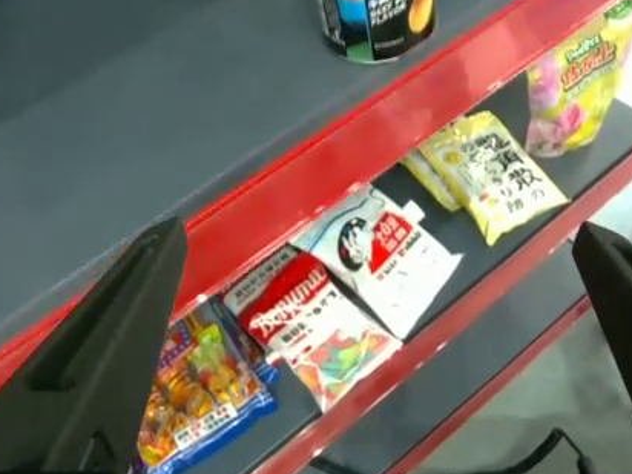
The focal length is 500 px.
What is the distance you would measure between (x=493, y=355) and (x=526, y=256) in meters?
0.37

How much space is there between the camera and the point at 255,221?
0.27m

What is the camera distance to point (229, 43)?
31.8cm

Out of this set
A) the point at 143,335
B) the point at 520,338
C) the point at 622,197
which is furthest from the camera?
the point at 622,197

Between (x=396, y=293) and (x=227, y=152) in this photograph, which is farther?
(x=396, y=293)

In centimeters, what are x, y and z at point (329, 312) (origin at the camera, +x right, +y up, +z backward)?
(1.7, -9.4, -61.4)

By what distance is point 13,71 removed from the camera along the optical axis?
1.162 feet

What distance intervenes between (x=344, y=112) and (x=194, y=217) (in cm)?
9.7

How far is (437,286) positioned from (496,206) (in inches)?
5.41

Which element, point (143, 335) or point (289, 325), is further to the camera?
point (289, 325)

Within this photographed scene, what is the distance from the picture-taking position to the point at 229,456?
575 mm

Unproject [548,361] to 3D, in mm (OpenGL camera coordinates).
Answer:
(501, -268, -1031)

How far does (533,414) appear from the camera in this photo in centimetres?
99.2

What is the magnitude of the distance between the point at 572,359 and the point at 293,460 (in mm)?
726

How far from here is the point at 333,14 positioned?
0.26m

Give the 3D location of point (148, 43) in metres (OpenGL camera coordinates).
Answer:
(-0.108, 0.125, -0.336)

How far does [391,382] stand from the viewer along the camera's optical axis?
0.62 meters

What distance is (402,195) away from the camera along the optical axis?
0.71 metres

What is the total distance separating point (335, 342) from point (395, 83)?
0.39 m

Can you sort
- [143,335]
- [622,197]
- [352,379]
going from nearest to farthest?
[143,335]
[352,379]
[622,197]

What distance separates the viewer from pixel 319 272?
0.63 meters

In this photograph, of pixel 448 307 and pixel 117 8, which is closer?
pixel 117 8

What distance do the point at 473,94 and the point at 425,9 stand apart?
6.4 cm
